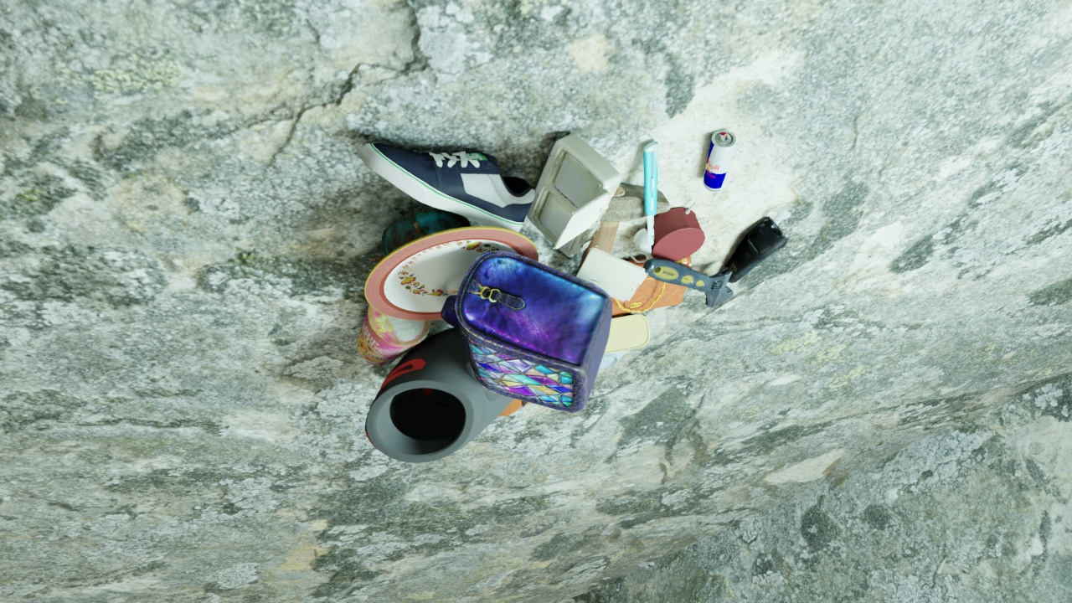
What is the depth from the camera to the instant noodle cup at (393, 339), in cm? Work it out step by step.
Edge pixels: (364, 318), (427, 334)
True size parallel to the image plane ≈ 9.9 cm
Size in pixels = sqrt((427 - 364)^2 + (334 - 318)^2) = 65 px
Focal length ≈ 770 px
Depth = focal length * true size / size in pixels = 770 * 9.9 / 65 = 117.3 cm
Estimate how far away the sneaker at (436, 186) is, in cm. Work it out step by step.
Edge pixels: (363, 145), (530, 208)
True size parallel to the image plane ≈ 21.5 cm
Size in pixels = sqrt((530 - 363)^2 + (208 - 145)^2) = 178 px
Depth = focal length * true size / size in pixels = 770 * 21.5 / 178 = 93.0 cm
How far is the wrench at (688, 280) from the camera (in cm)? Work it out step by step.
Edge pixels: (649, 275), (732, 291)
True size parallel to the image plane ≈ 13.7 cm
Size in pixels = sqrt((732 - 649)^2 + (291 - 275)^2) = 85 px
Depth = focal length * true size / size in pixels = 770 * 13.7 / 85 = 124.1 cm
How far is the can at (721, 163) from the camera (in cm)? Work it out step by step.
Edge pixels: (724, 129), (713, 190)
True size parallel to the image plane ≈ 8.5 cm
Size in pixels = sqrt((724 - 713)^2 + (190 - 129)^2) = 62 px
Depth = focal length * true size / size in pixels = 770 * 8.5 / 62 = 105.6 cm
